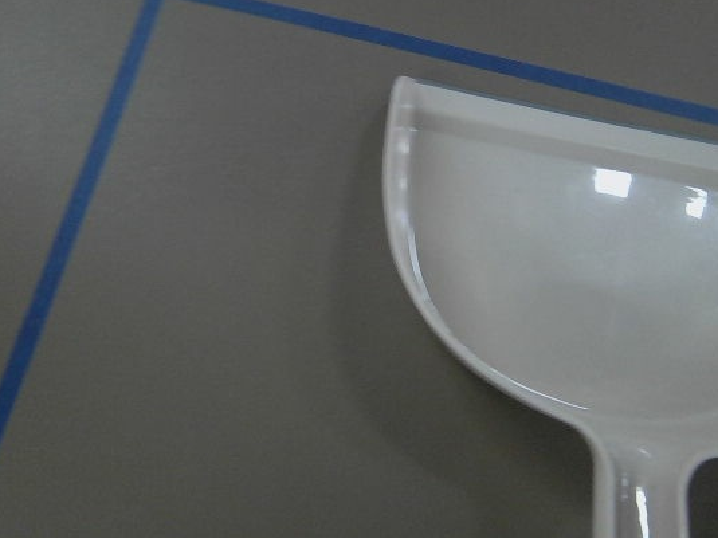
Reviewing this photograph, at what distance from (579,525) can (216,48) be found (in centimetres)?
30.0

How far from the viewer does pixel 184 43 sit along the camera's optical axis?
0.342 m

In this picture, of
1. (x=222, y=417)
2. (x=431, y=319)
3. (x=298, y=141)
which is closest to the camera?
(x=431, y=319)

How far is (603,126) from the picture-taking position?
12.54 inches

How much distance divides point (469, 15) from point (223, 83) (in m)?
0.141

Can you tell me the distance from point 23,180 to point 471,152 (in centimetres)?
22.9

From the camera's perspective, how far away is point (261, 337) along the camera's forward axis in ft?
0.978

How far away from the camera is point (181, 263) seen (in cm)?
30.9

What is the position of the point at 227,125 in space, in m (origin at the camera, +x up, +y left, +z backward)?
(0.075, 0.068, -0.325)

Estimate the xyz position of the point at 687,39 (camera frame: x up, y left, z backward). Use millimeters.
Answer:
(129, -184, -340)

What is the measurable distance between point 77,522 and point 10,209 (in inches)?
6.13

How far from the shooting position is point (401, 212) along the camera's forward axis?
305mm

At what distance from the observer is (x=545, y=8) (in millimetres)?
345

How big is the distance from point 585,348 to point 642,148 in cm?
11.1

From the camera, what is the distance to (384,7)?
13.59 inches

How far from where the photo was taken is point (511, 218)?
30.4 cm

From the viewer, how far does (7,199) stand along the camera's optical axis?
32.2 cm

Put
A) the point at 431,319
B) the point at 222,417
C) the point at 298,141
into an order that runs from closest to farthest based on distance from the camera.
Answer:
the point at 431,319
the point at 222,417
the point at 298,141

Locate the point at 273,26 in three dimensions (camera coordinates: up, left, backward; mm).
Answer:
(134, 47, -343)

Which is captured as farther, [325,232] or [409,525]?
[325,232]

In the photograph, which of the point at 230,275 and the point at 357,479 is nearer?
the point at 357,479

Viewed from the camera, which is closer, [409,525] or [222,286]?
[409,525]

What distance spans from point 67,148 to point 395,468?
9.12 inches
